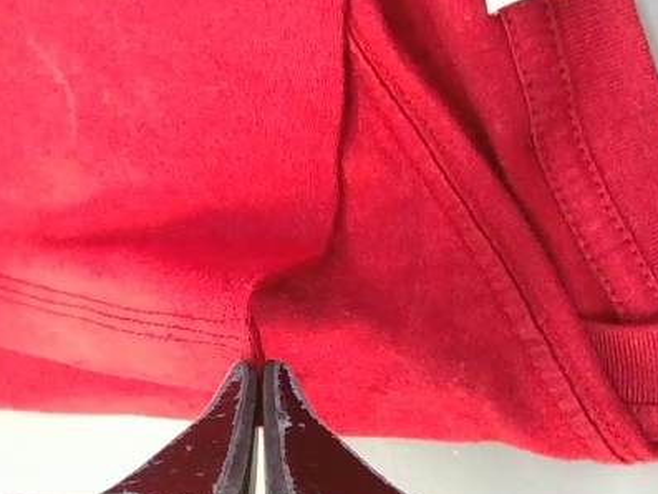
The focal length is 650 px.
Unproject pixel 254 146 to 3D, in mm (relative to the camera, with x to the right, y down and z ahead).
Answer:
(-19, -25, 163)

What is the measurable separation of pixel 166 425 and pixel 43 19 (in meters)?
0.132

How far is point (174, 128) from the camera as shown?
0.563ft

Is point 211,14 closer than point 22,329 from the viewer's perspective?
Yes

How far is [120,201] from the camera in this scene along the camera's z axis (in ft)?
0.595

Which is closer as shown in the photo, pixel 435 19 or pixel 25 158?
pixel 435 19

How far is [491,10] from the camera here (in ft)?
0.445

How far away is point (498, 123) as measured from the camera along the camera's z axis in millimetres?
143

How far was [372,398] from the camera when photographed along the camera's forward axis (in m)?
0.169

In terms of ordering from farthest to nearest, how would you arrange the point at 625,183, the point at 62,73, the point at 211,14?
the point at 62,73
the point at 211,14
the point at 625,183

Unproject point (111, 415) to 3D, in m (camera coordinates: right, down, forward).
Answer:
(-0.076, 0.058, 0.218)

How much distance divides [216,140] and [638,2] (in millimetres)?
98

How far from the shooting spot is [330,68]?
0.499ft

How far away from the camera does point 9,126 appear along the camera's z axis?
0.638 feet

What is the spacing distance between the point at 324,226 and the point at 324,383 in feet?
0.140

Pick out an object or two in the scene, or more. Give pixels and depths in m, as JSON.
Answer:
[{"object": "double-stitched hem", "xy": [80, 304], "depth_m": 0.187}]

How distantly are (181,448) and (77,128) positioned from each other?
124 mm

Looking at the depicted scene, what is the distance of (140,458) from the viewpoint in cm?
22.1
